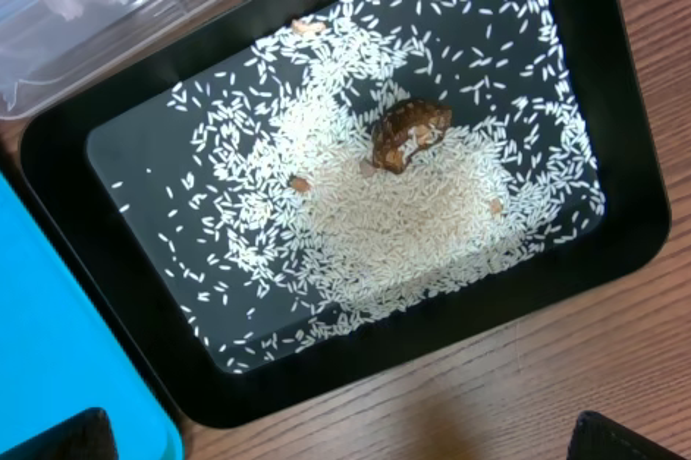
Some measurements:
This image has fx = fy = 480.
[INFO] TCP delta to the brown food scrap at column 417, row 119: 3.6 centimeters right, 3.9 centimeters up and 16.0 centimeters forward
[INFO] the black tray at column 220, row 397 left-right relation to gripper: Left
[INFO] axial distance tip to the black tray at column 220, row 397: 15.4 centimeters
